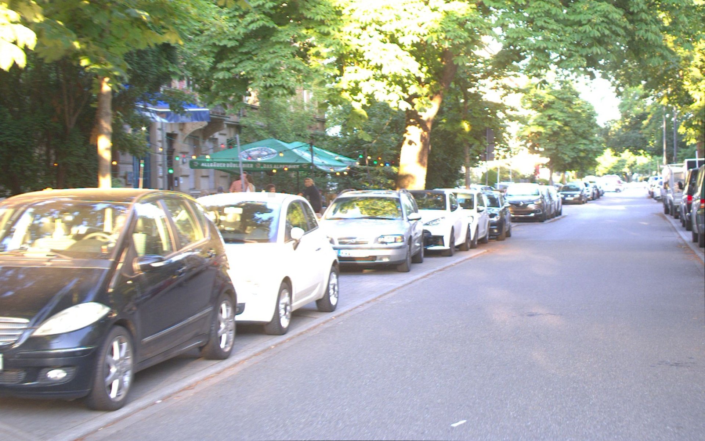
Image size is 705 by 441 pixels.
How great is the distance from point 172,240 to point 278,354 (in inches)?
73.9

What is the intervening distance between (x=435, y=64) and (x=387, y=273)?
13.4m

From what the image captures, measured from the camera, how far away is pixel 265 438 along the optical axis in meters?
7.90

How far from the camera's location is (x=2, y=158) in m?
20.6

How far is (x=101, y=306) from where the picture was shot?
893 cm

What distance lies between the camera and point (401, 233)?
2181cm

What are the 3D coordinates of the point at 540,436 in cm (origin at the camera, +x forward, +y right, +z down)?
(786, 119, 136)

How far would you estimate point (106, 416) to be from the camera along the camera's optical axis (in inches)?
344

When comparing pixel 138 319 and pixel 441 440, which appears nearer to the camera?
pixel 441 440

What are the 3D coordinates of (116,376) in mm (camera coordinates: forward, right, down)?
(8935, -1658, 1130)

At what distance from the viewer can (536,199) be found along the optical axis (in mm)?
50279

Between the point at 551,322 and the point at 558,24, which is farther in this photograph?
the point at 558,24

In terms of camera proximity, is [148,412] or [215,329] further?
[215,329]

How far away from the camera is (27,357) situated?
8.73m

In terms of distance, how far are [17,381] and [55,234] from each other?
233 centimetres

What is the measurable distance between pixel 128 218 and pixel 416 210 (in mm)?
13524

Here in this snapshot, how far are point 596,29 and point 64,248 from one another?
85.9ft

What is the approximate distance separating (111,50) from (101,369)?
249 inches

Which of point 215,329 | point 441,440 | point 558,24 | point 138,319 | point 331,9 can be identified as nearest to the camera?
point 441,440

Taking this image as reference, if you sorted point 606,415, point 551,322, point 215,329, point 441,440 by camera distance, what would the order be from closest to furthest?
point 441,440
point 606,415
point 215,329
point 551,322

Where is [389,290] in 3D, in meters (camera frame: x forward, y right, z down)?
(18.00, 0.56, 1.05)

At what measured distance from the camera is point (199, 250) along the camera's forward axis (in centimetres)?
1074

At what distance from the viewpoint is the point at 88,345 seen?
8740 mm
